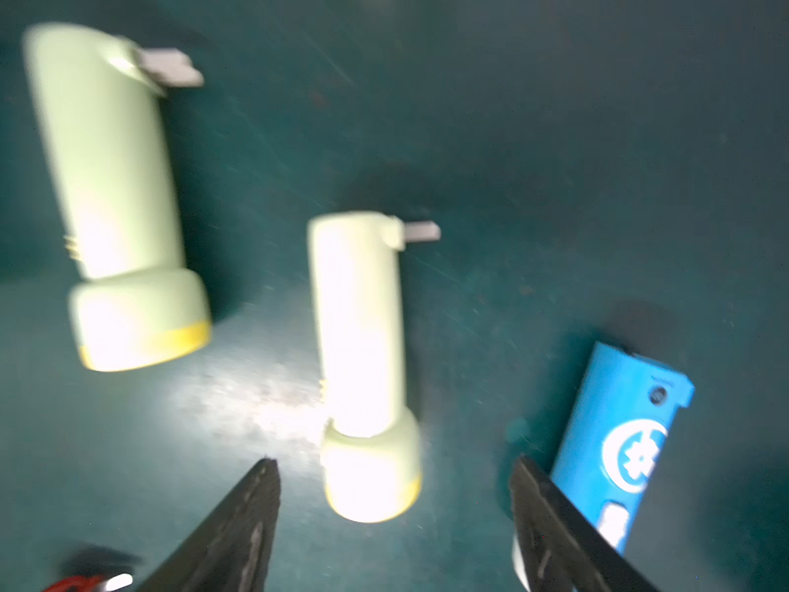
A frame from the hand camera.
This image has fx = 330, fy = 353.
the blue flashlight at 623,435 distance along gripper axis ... 43mm
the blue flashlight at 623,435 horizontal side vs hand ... right
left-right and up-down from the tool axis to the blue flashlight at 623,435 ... right: 104mm and down: 31mm
